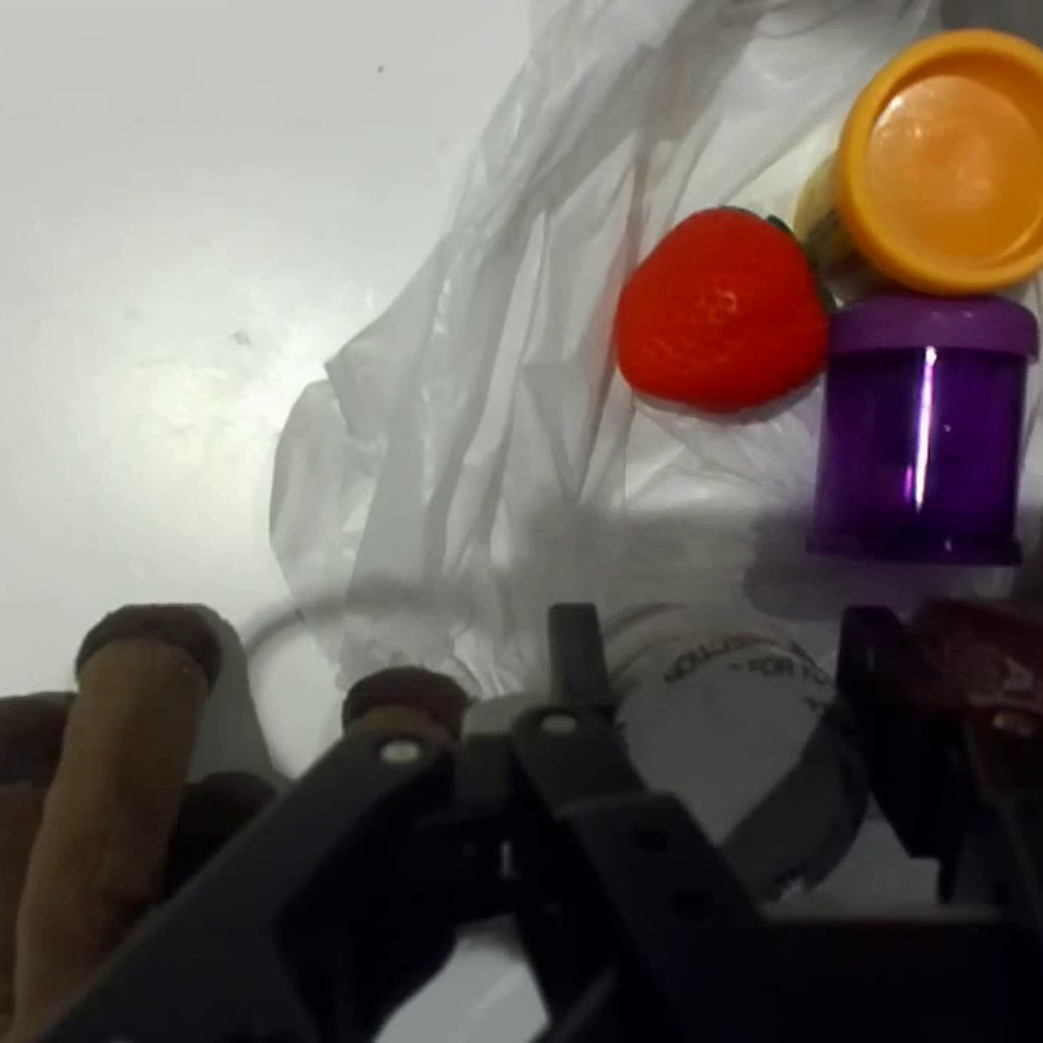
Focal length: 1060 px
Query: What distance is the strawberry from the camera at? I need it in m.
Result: 0.223 metres
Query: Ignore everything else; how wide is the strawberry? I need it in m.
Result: 0.045 metres
